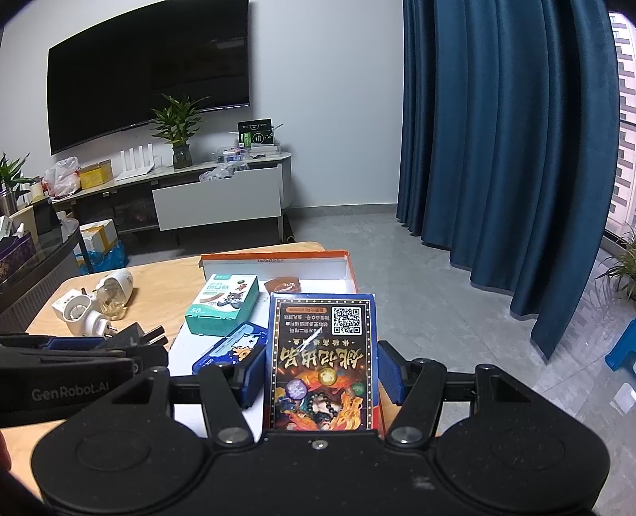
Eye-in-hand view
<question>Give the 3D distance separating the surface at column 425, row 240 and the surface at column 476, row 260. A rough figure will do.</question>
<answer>0.40m.</answer>
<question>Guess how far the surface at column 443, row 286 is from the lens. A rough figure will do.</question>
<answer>1.14m.</answer>
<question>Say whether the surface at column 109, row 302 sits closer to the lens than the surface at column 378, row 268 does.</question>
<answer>Yep.</answer>
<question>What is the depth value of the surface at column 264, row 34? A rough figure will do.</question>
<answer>1.21m.</answer>
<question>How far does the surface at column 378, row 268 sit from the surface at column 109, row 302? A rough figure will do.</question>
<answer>1.08m.</answer>
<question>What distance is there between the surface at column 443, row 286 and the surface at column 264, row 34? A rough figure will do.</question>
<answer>1.61m.</answer>
